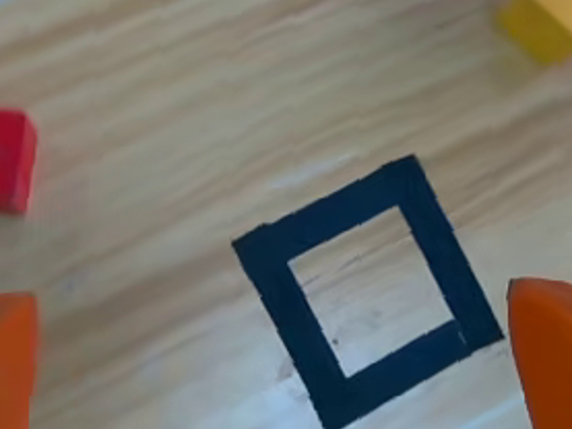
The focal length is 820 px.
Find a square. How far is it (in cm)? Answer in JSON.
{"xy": [343, 399], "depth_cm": 39.0}
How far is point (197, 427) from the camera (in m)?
0.381
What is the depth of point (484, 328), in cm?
40.1
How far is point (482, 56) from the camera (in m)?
0.412
